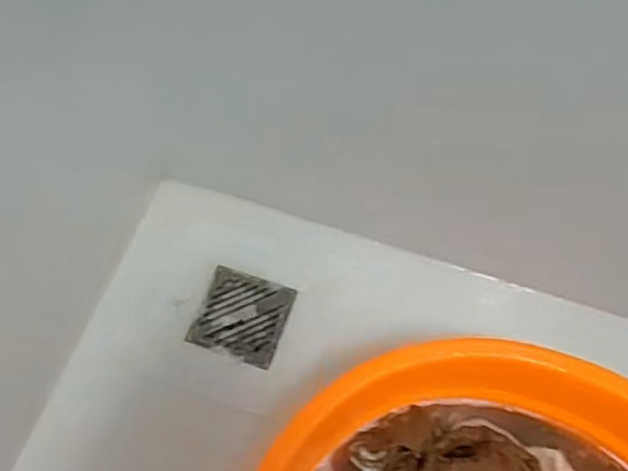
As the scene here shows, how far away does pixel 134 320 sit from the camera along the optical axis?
69.4 cm

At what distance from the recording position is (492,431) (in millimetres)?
576

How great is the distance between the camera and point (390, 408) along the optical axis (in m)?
0.58

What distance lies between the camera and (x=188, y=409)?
668 millimetres

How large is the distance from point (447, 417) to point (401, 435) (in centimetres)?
4.7

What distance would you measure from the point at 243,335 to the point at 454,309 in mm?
261

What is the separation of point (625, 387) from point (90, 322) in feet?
1.62

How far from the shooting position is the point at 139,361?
2.236 ft

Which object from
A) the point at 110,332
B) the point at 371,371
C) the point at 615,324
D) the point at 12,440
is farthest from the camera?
the point at 615,324

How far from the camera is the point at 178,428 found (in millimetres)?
661

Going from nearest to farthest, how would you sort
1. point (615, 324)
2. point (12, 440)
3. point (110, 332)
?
1. point (12, 440)
2. point (110, 332)
3. point (615, 324)

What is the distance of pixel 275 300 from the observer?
2.388ft

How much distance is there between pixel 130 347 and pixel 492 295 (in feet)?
1.36

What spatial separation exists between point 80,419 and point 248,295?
209mm

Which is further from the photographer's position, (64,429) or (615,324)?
(615,324)

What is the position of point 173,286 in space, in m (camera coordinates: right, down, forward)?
(-0.150, 0.055, 0.716)

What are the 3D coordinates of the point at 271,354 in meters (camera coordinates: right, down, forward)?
(-0.044, 0.123, 0.695)

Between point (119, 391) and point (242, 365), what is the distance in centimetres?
12.5

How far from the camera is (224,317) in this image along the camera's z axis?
711 mm

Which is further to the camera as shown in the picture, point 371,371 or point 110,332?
point 110,332

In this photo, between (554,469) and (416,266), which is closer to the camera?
(554,469)

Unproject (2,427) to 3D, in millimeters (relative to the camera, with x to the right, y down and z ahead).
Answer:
(-281, 174, 600)

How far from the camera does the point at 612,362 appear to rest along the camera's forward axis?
777 millimetres
